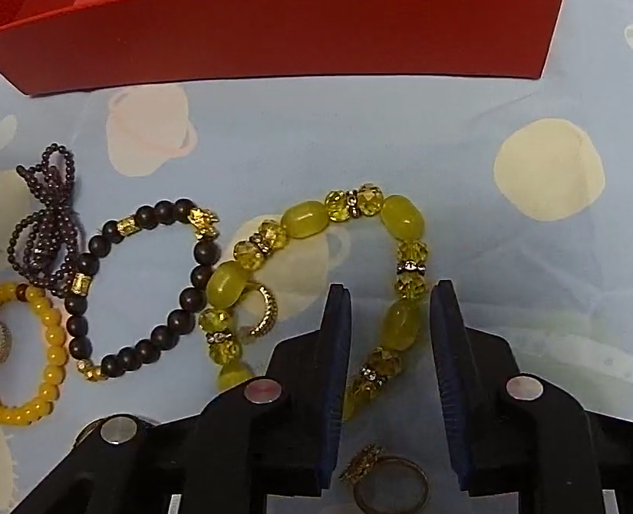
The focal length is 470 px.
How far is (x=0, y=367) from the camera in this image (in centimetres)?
16.6

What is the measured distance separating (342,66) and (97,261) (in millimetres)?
111

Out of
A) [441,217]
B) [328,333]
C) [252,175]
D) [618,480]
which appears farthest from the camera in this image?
[252,175]

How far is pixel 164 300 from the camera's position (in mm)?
152

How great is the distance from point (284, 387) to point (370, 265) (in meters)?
0.061

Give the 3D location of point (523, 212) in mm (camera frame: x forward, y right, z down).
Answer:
(127, 59, -12)

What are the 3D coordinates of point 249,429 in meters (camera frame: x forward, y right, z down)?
(0.074, -0.011, 0.028)

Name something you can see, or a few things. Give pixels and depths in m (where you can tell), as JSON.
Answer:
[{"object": "purple bead strand", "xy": [47, 220]}, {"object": "amber bead bracelet", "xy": [47, 358]}, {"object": "dark wood bead bracelet", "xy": [186, 304]}, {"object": "red open box", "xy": [308, 36], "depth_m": 0.135}, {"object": "yellow-green bead bracelet", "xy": [308, 228]}]

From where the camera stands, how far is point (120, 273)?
16.0 centimetres

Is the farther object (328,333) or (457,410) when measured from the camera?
(328,333)

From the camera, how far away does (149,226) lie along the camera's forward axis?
0.159 m

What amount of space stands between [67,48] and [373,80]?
0.124m

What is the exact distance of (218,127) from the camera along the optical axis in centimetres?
16.4

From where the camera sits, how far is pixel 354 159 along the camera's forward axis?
0.146 m

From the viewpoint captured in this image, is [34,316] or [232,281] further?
[34,316]

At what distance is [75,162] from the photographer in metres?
0.181

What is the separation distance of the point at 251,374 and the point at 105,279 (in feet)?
0.218

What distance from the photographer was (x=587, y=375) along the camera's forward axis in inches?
4.38
